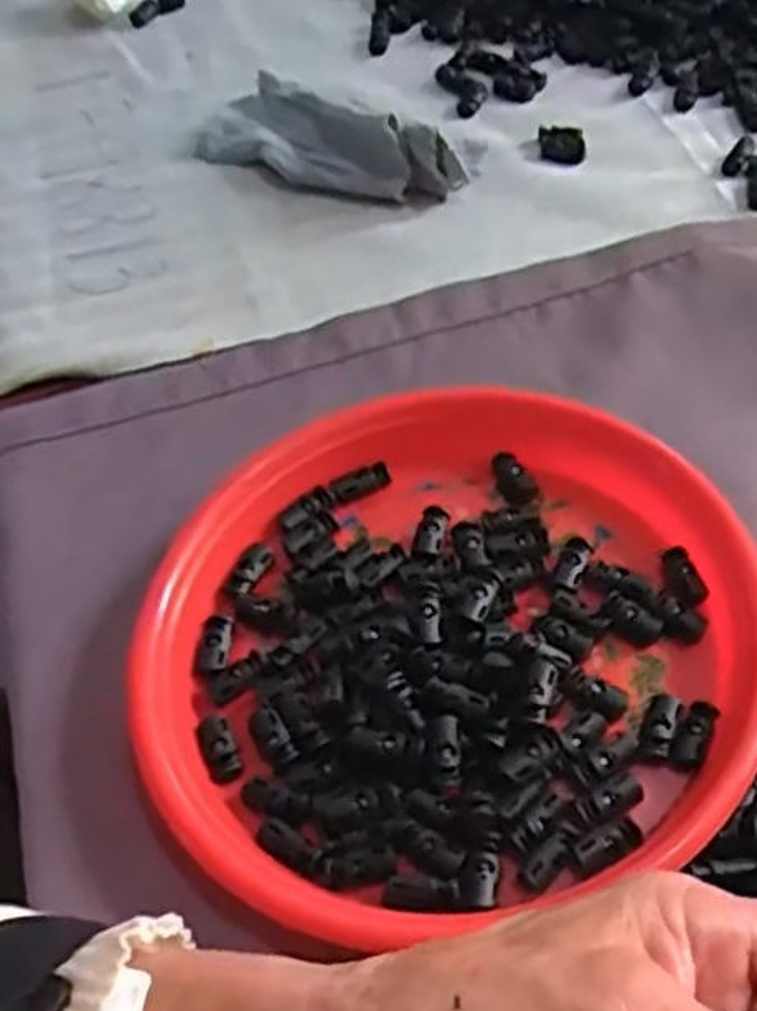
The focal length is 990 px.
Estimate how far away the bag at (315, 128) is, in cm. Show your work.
Edge pixels: (215, 111), (467, 183)
Physical size ~ 15.8 cm
Apparent size = sqrt((467 - 215)**2 + (183 - 111)**2) = 262 px
Distance from the camera = focal length * physical size / apparent size = 990 * 15.8 / 262 = 59.7 cm
